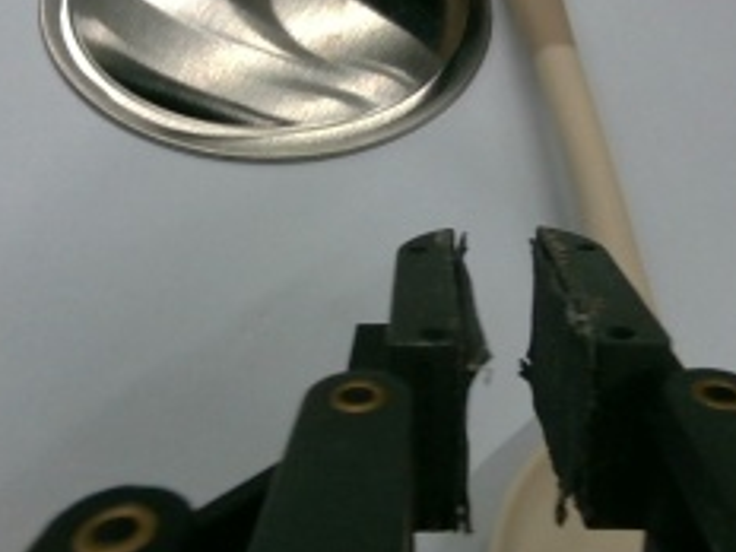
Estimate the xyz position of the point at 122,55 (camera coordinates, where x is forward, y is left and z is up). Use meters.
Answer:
(0.203, 0.070, 0.064)

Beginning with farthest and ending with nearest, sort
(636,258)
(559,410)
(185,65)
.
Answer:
1. (185,65)
2. (636,258)
3. (559,410)

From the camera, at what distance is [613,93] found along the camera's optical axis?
0.706 feet

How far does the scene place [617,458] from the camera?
74 millimetres

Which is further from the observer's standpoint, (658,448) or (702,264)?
(702,264)

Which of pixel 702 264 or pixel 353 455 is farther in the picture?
pixel 702 264

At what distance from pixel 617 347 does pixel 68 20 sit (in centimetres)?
19.9

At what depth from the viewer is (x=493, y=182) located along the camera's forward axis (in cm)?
19.3

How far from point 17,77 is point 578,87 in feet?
0.54

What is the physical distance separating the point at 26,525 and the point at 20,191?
8.3 cm

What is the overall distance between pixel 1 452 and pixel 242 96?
0.11 m

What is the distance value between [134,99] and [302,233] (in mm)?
63

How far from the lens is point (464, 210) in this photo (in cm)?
18.7

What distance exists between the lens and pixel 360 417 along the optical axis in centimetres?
6.9

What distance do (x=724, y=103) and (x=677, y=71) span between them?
0.02 meters

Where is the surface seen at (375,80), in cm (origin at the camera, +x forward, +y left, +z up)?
(20.5, -0.3, 5.9)

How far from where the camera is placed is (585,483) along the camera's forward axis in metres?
0.08

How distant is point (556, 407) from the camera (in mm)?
87

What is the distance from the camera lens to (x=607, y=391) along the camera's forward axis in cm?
7.3

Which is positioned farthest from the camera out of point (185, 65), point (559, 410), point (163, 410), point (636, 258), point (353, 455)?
point (185, 65)

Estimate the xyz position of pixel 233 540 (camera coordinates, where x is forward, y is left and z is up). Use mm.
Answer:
(67, 12, -25)

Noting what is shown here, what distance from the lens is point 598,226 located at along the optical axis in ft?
0.59
